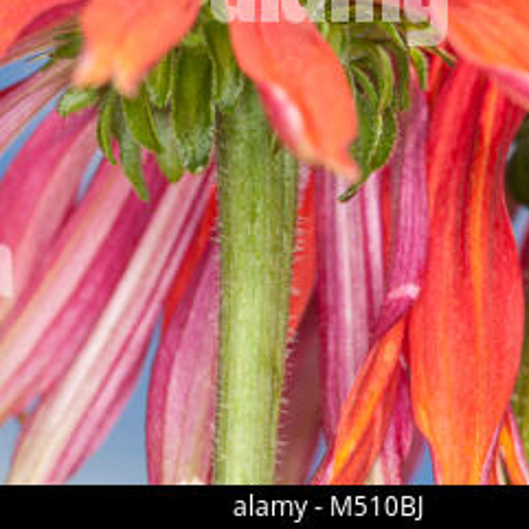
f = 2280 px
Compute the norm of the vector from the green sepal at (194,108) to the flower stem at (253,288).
1.5 cm
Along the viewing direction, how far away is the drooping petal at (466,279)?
18.9 cm
